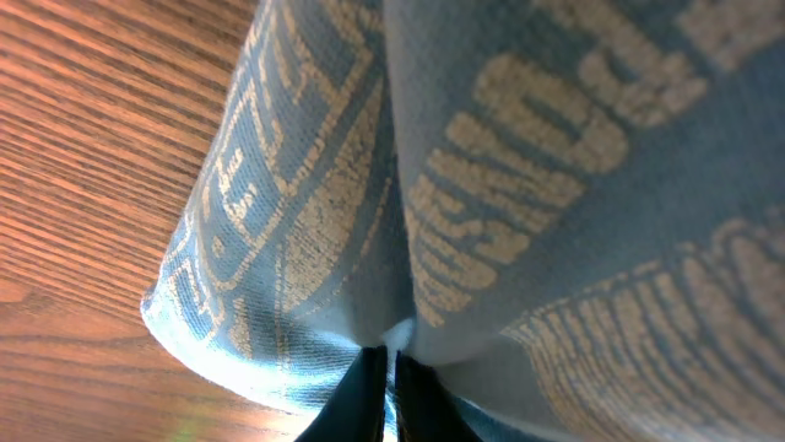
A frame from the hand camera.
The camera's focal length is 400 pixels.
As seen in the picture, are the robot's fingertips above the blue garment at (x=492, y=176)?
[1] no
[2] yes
[1]
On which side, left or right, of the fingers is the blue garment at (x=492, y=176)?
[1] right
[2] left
[1]
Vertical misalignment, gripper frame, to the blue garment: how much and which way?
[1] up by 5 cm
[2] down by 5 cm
[1]
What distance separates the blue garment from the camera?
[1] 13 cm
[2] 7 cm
[2]
